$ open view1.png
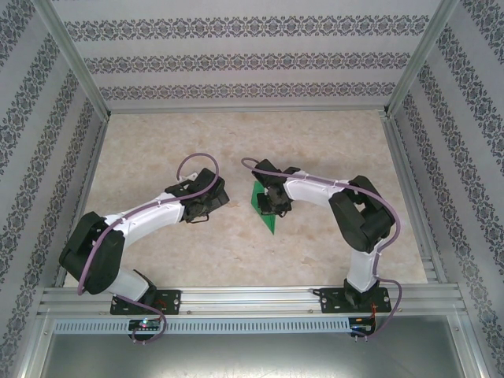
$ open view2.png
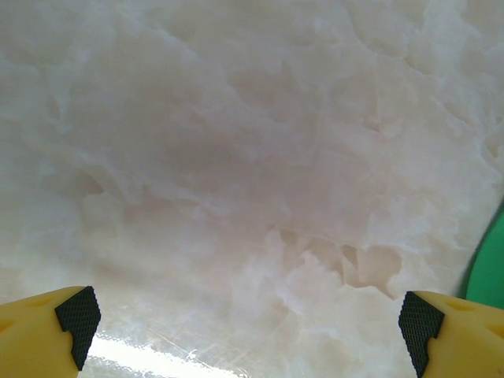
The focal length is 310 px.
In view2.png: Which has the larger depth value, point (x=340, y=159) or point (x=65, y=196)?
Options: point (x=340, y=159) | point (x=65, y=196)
point (x=340, y=159)
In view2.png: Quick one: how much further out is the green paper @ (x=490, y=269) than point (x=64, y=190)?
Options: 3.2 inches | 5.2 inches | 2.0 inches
2.0 inches
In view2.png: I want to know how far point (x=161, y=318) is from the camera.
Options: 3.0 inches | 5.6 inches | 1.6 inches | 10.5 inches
5.6 inches
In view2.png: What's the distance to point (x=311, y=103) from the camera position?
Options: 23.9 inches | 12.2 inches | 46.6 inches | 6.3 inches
6.3 inches
